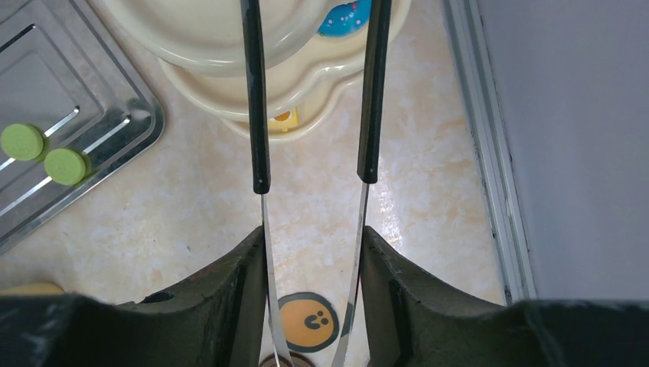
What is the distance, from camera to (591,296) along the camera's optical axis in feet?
1.135

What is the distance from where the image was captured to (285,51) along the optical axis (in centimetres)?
16.4

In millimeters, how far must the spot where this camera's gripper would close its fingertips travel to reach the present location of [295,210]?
270

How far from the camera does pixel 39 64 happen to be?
39.3 cm

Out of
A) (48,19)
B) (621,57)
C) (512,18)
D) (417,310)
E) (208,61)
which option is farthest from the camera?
(48,19)

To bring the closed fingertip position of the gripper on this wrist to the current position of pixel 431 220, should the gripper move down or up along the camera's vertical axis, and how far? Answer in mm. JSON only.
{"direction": "down", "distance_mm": 24}

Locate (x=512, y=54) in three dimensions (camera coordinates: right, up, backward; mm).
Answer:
(212, 148, -371)

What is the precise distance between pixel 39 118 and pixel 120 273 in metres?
0.215

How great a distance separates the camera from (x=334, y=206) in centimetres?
41.6

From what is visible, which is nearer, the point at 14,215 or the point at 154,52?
the point at 154,52

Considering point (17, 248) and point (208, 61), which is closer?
point (208, 61)

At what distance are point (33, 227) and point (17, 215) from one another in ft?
0.083

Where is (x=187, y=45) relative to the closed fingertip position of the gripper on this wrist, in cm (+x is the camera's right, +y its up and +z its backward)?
(-6.2, 8.8, -0.9)

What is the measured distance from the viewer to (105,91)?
39.7cm

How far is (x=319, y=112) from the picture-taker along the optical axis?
1.279ft

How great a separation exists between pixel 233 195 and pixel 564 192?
376 mm

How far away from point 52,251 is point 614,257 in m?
0.629

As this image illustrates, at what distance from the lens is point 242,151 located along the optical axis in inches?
16.06

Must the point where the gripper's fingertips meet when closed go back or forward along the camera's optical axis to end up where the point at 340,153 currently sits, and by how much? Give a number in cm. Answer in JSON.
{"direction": "forward", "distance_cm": 26.0}

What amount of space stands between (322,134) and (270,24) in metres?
0.246

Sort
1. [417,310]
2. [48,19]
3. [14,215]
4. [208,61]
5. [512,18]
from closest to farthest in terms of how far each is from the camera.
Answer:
[417,310] → [208,61] → [512,18] → [48,19] → [14,215]

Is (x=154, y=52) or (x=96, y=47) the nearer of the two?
(x=154, y=52)

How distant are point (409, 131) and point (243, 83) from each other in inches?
8.67

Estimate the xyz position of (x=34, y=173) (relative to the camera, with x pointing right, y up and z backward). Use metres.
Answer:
(-0.363, 0.016, -0.408)

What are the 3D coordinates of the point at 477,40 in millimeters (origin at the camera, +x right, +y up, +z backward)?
(187, 177, -401)

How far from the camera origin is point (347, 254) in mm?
423

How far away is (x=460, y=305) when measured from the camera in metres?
0.067
